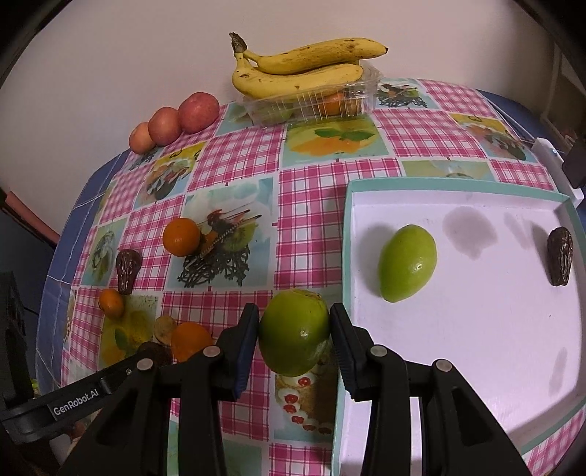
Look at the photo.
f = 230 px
depth reading for pixel (384, 133): 217 mm
deeper of pixel (136, 342) and pixel (342, 130): Pixel (342, 130)
depth at pixel (323, 332): 102 mm
